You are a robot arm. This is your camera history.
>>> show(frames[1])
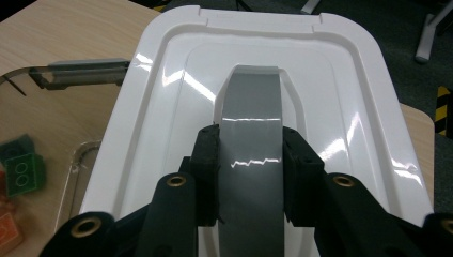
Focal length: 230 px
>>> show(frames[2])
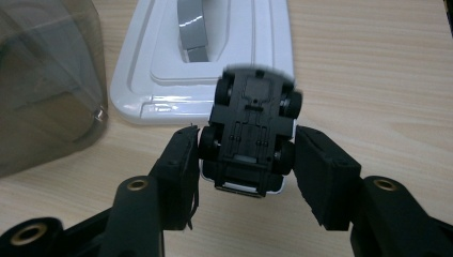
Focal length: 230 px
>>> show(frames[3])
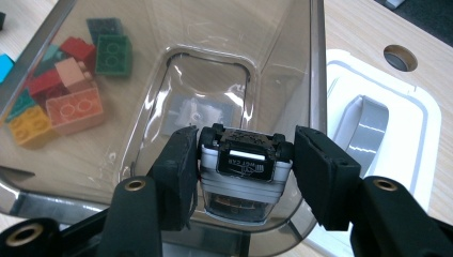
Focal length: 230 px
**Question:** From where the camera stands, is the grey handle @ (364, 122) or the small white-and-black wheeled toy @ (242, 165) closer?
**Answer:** the small white-and-black wheeled toy

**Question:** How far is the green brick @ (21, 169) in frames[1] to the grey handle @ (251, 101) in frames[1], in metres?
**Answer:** 0.337m

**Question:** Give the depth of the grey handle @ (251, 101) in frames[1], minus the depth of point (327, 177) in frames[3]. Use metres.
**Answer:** 0.025m

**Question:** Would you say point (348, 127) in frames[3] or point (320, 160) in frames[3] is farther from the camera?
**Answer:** point (348, 127) in frames[3]

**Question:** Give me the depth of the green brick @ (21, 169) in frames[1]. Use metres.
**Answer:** 0.289m

